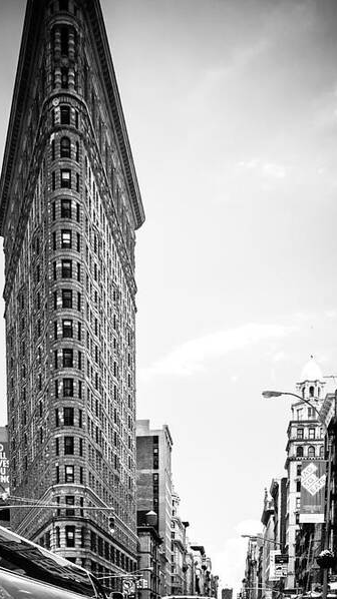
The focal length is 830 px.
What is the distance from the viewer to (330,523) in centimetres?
7935

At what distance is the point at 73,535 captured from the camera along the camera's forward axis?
78.9m

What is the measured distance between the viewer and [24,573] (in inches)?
388

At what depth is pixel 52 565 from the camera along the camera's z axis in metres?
11.6

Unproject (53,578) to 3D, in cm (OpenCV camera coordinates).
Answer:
(-159, 388, 1138)

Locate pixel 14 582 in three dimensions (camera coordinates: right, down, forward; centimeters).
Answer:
(-174, 321, 926)

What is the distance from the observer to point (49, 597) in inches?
424

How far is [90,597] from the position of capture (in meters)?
13.7

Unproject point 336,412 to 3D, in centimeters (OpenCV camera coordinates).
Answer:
(1584, 1068, 7807)

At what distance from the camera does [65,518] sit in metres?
79.2

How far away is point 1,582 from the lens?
8.78 metres

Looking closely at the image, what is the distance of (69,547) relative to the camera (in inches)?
3075
